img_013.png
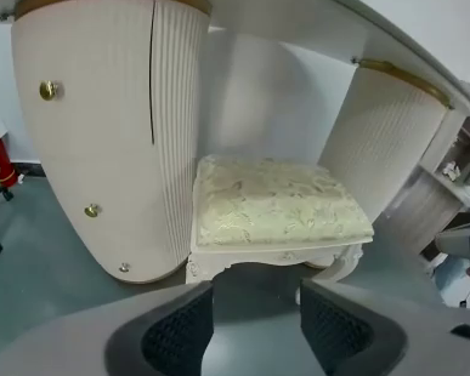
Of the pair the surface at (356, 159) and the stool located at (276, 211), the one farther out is the surface at (356, 159).
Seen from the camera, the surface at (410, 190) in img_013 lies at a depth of 80.0 centimeters.
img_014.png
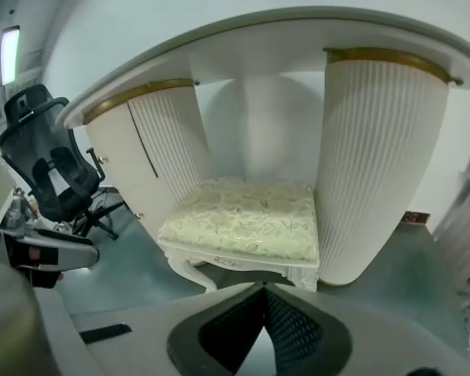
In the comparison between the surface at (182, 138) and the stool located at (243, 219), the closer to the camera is the stool located at (243, 219).
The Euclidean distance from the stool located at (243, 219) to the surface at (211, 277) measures 41.7 centimeters.
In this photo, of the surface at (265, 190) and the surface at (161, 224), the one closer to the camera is the surface at (265, 190).
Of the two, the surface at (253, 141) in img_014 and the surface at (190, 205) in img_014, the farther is the surface at (253, 141) in img_014.
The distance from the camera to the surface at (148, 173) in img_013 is 31.8 centimeters.
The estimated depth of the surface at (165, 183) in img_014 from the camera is 44.9 centimeters.
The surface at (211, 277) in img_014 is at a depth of 55.8 centimeters.
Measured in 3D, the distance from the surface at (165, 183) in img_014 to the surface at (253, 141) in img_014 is 42.6 centimeters.
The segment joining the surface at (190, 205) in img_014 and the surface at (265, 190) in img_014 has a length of 19.0 centimeters.
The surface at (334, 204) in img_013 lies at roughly 32.3 centimeters from the camera.
